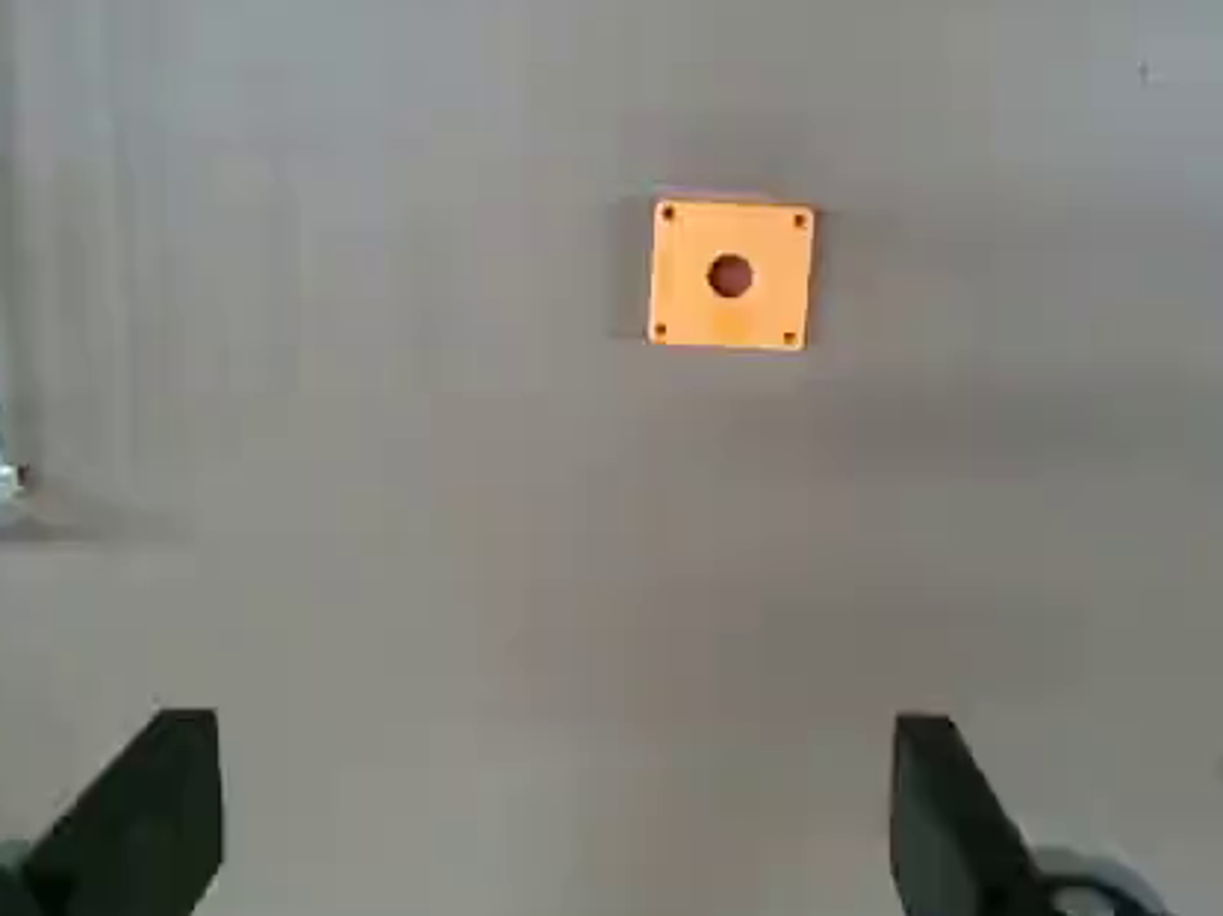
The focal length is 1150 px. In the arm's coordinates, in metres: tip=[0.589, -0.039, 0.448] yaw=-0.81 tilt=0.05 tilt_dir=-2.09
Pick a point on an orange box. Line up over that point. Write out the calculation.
Orange box: at (726, 257)
Spot straight below the gripper: (610, 308)
Error right in the picture ≈ 0.058 m
Error up in the picture ≈ 0.029 m
Picture right, in the arm's axes = (cos(yaw), sin(yaw)) = (cos(-0.81), sin(-0.81)) = (0.689, -0.724)
Picture up, in the arm's axes = (-sin(yaw), cos(yaw)) = (0.724, 0.689)
Move = error right * picture right + error up * picture up = 0.058 * (0.689, -0.724) + 0.029 * (0.724, 0.689) = (0.061, -0.022) m
New position = tip + move = (0.589, -0.039) + (0.061, -0.022) = (0.650, -0.061) m
Distance to move = sqrt(0.061^2 + (-0.022)^2) = 0.065 m
Lined up before moving (within 0.02 m)? 0.065 >= 0.02, so no
